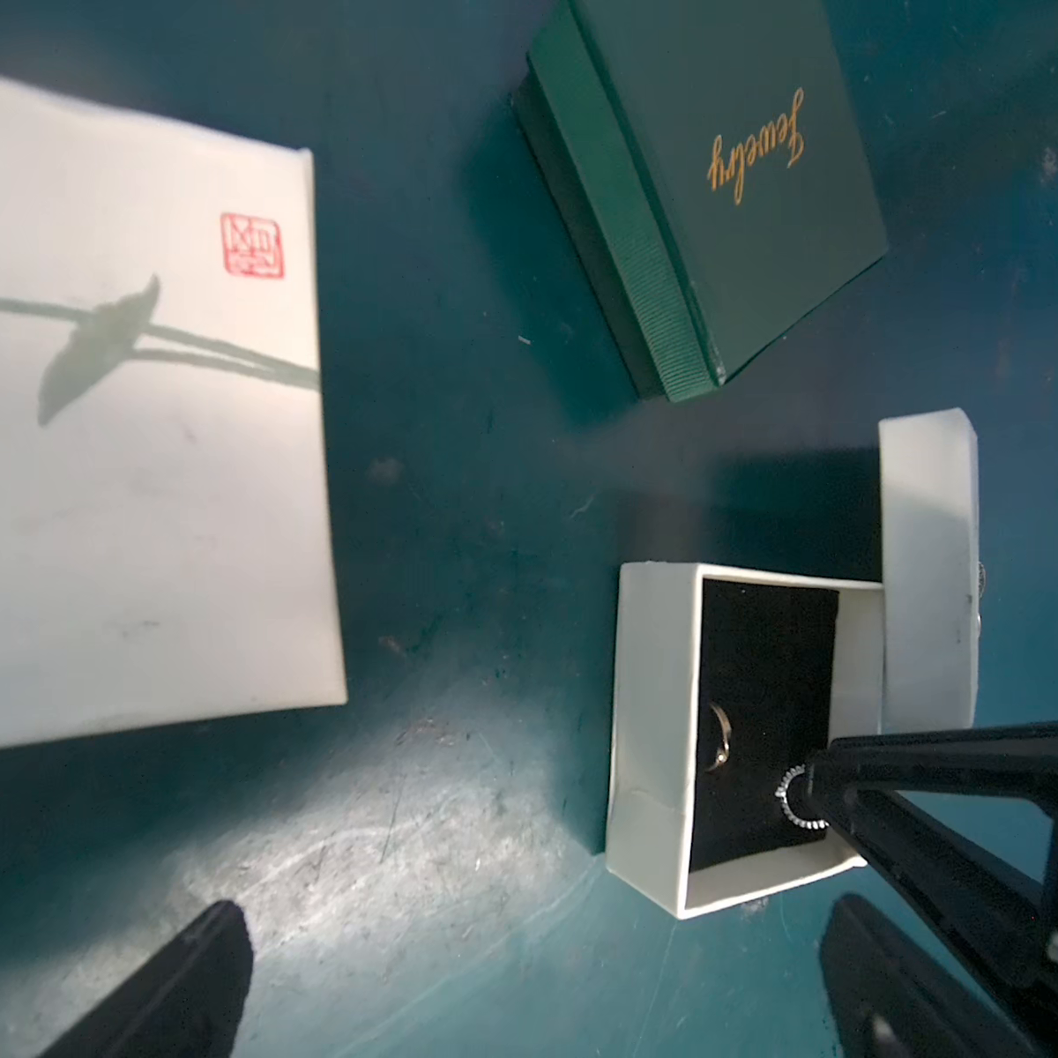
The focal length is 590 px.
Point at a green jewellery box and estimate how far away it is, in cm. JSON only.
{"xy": [684, 112], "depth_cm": 13.6}
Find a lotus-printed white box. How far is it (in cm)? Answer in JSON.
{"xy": [14, 490], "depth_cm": 8.1}
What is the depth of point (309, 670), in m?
0.10
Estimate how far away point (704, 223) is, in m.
0.14
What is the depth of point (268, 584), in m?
0.10
